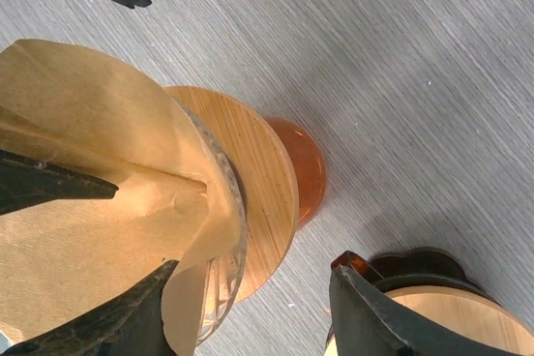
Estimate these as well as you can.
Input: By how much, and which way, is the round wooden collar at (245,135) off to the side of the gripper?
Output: Should be 0.2 in to the left.
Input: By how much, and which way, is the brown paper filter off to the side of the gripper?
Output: Should be 2.2 in to the left.
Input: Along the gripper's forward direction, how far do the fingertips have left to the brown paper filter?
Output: 0.8 in ahead.
